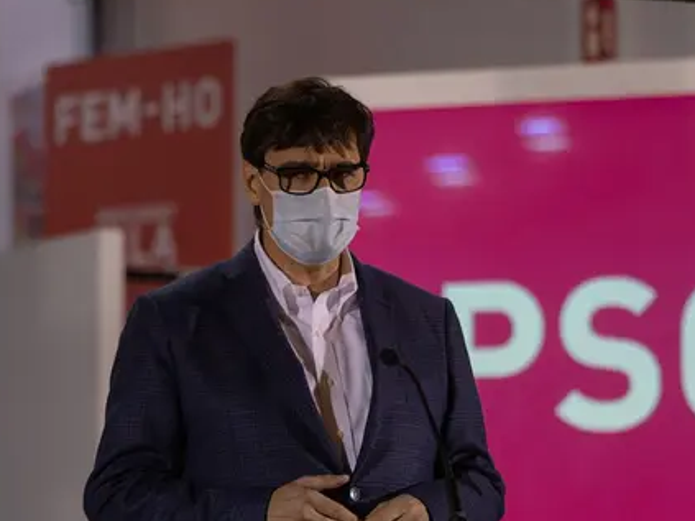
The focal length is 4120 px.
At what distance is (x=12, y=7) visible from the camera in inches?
677

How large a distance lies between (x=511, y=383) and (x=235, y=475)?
13.8 feet

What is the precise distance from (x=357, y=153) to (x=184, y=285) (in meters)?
0.30

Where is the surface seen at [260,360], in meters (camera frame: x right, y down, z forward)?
(-0.11, 0.13, 5.20)

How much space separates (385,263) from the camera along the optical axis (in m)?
9.48

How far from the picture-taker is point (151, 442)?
515 cm

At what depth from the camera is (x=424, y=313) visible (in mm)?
5359

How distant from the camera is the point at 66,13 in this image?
55.0 ft

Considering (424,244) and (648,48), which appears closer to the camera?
(424,244)

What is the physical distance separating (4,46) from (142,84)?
4375mm

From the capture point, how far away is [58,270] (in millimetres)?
8985

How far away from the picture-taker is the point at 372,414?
5.14 metres

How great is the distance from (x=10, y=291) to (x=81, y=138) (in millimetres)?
4051

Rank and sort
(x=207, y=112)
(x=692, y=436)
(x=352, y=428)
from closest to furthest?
1. (x=352, y=428)
2. (x=692, y=436)
3. (x=207, y=112)

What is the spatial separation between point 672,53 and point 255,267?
756 centimetres

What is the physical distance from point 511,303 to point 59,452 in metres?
1.11

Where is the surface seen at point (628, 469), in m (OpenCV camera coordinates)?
(0.63, 0.47, 9.23)

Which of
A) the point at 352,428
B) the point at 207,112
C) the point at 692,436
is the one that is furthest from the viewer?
the point at 207,112

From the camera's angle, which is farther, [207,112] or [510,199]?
[207,112]

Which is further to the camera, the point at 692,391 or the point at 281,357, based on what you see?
the point at 692,391

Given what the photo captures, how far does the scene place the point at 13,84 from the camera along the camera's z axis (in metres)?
17.0

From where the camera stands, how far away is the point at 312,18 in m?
14.5

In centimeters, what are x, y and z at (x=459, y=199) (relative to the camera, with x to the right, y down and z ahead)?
(26, -14, 945)
